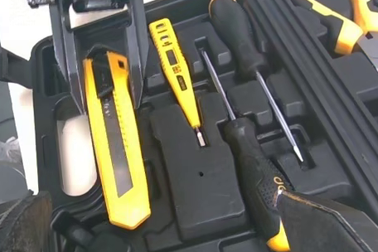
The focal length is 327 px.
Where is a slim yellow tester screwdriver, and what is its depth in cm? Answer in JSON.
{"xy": [177, 56], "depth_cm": 24.5}
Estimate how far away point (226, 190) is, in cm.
19.7
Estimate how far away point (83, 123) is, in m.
0.253
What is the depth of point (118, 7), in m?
0.242
